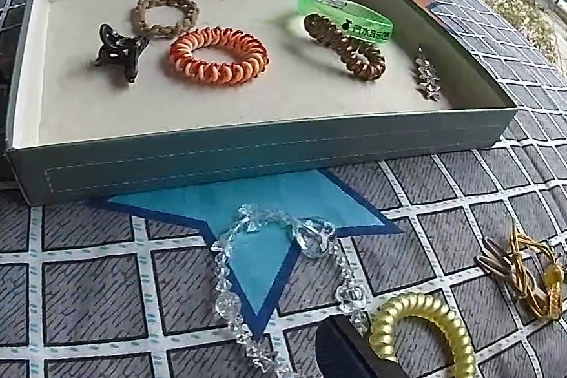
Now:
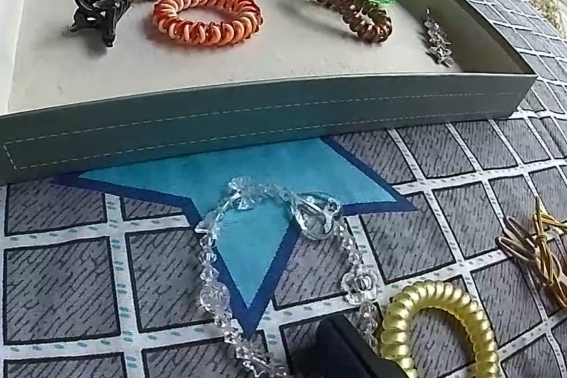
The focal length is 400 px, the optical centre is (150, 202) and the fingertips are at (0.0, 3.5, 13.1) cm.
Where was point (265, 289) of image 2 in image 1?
[271, 299]
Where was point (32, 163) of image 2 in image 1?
[68, 188]
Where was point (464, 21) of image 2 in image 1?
[453, 57]
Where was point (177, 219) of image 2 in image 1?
[195, 239]
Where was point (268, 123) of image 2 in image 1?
[274, 156]
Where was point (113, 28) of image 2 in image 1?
[135, 65]
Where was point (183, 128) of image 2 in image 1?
[200, 161]
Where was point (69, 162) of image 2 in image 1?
[100, 188]
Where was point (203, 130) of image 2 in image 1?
[217, 163]
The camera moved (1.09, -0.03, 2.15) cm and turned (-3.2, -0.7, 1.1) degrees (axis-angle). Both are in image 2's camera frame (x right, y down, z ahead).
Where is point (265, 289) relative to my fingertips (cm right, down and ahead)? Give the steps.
Same point in image 1: (271, 299)
Lens distortion: too large to triangulate
Depth ≈ 12.2 cm
Right of the camera ≈ 3.7 cm
Down from the camera ≈ 2.8 cm
From the fingertips = (right, down, depth) - fingertips = (3.7, 2.8, 12.2) - (0.0, 3.5, 13.1) = (3.7, -0.7, -0.9) cm
Between the fingers? maybe
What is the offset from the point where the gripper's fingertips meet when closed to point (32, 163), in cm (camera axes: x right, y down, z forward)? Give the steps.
Same point in image 1: (68, 188)
Lens distortion: too large to triangulate
Depth ≈ 14.0 cm
Right of the camera ≈ -4.3 cm
Down from the camera ≈ -1.4 cm
From the fingertips = (right, down, depth) - fingertips = (-4.3, -1.4, 14.0) - (0.0, 3.5, 13.1) = (-4.3, -4.9, 0.9) cm
Between the fingers? no
